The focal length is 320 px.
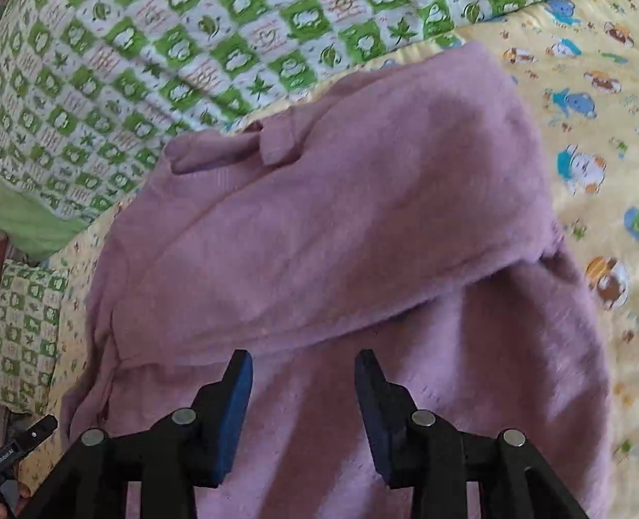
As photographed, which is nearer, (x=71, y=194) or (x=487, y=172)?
(x=487, y=172)

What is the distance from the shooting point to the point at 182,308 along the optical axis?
0.791ft

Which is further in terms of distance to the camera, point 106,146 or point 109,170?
point 109,170

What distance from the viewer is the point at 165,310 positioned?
24.9cm

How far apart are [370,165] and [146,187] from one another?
0.786 ft

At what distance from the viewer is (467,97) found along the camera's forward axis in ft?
0.502

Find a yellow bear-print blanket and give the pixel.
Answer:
[633, 155]

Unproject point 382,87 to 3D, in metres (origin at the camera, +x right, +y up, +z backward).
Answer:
(0.042, 0.113, -0.182)

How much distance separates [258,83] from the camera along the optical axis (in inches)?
11.20

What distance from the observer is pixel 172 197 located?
0.941ft

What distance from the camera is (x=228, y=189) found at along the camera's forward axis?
26.2 cm

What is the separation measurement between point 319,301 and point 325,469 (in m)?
0.104

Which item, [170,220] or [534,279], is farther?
[170,220]

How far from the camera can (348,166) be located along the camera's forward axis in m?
0.196

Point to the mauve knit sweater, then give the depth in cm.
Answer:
(337, 227), 20.2 cm

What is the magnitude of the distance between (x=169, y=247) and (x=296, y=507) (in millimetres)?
238

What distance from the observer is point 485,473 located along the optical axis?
62 millimetres

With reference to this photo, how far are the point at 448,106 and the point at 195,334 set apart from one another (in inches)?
9.35

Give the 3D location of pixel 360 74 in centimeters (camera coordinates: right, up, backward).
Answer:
(3.3, 14.3, -21.3)

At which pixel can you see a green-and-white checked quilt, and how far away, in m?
(212, 38), 0.231 m
